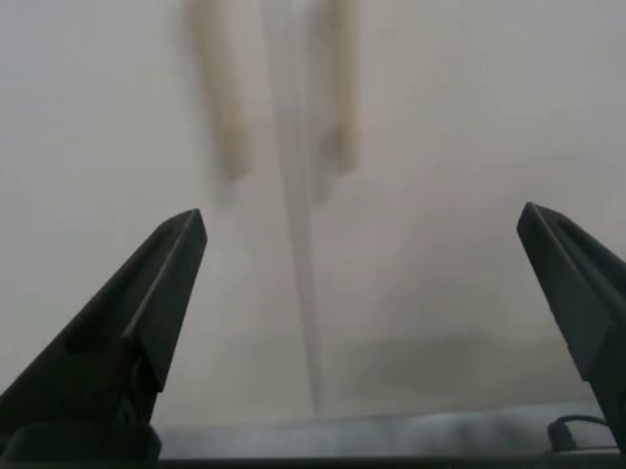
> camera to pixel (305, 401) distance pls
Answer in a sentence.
The depth of pixel (305, 401) is 585 millimeters.
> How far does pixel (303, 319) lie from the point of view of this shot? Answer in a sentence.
In camera coordinates, pixel (303, 319) has a depth of 460 millimeters.
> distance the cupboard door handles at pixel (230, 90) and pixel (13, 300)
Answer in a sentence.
Taking depth into account, the cupboard door handles at pixel (230, 90) and pixel (13, 300) are 302 millimeters apart.
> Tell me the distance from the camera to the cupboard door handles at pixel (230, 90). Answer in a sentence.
In camera coordinates, the cupboard door handles at pixel (230, 90) have a depth of 288 millimeters.
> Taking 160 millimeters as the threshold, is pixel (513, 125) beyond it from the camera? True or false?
true
